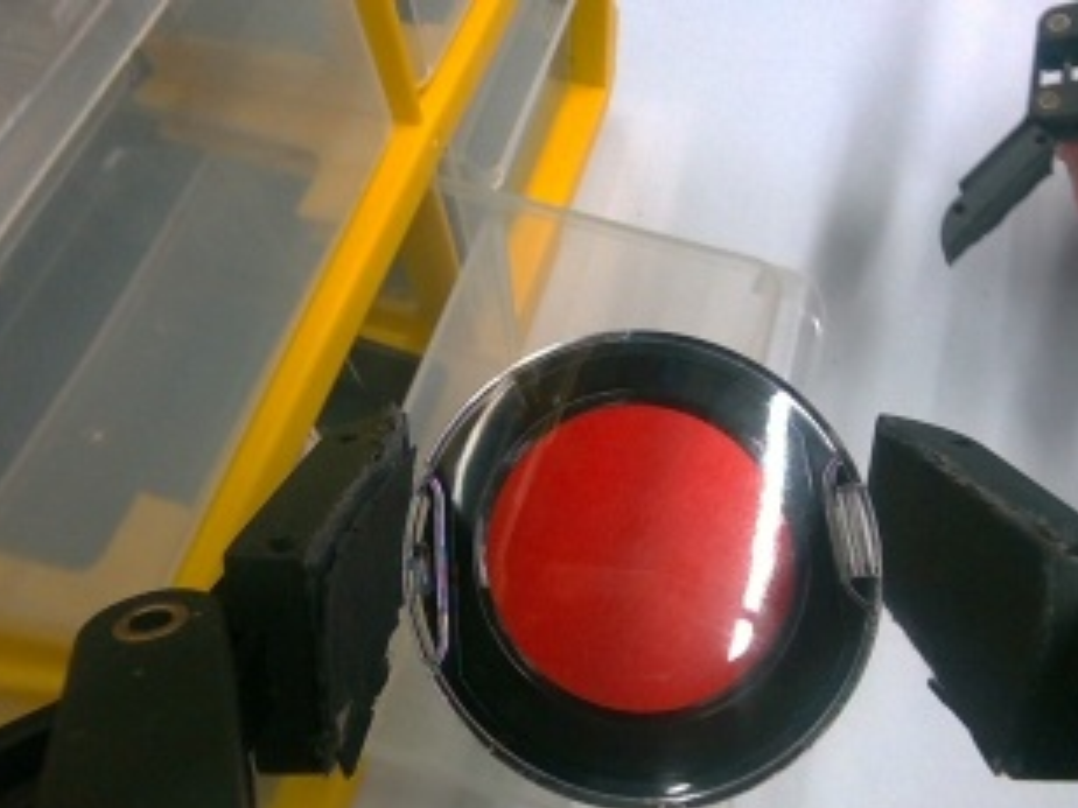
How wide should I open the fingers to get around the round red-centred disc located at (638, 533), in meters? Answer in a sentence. The width across the round red-centred disc located at (638, 533) works out to 0.034 m.
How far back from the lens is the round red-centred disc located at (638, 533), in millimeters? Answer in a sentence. The estimated depth of the round red-centred disc located at (638, 533) from the camera is 84 mm.
